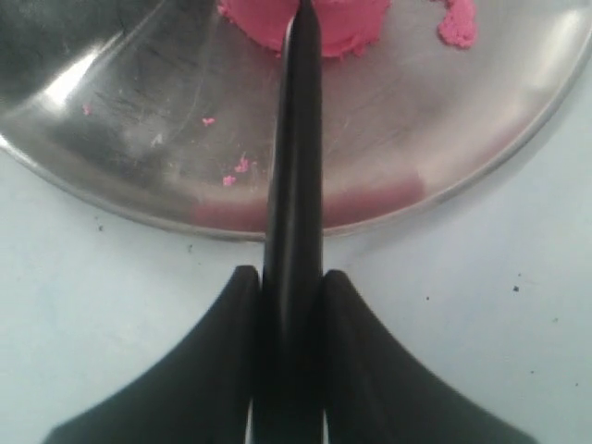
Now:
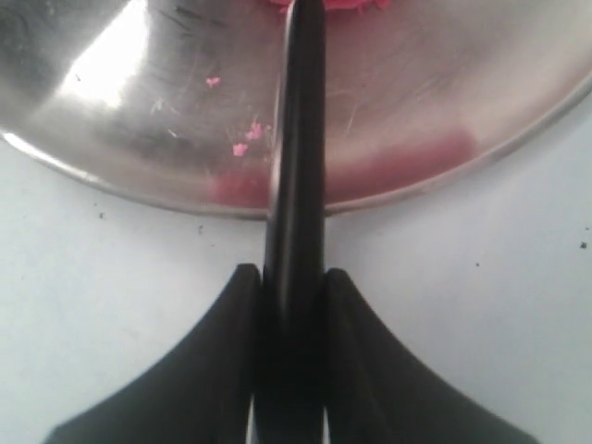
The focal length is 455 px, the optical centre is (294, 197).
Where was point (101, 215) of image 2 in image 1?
[100, 228]
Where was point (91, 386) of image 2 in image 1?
[75, 385]
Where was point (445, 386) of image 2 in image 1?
on the gripper
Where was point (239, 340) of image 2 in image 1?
on the gripper
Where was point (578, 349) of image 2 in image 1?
[511, 383]
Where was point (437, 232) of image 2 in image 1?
[398, 270]
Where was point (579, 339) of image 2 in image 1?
[512, 374]
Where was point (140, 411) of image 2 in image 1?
on the gripper
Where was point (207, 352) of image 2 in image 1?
on the gripper
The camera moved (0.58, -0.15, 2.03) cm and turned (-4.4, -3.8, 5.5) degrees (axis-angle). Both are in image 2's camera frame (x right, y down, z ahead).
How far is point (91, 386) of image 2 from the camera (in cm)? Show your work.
In image 1: (75, 385)
Lens distortion: small
Without the rotation = (75, 385) rotated by (4.4, 3.8, -5.5) degrees = (133, 358)
Shift in x = 133 - 91 = 42 px
Pixels from centre = 133 - 294 = -161 px
Depth = (focal length * move right - pixels from centre * move ahead) / shift = (455 * 0.58 - (-161) * 2.03) / 42 = (263.9 - (-326.83)) / 42 = 590.73 / 42 = 14.1 cm
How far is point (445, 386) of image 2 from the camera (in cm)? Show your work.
In image 1: it moves with the camera, so can't triangulate
Depth by eye ≈ 7.7 cm
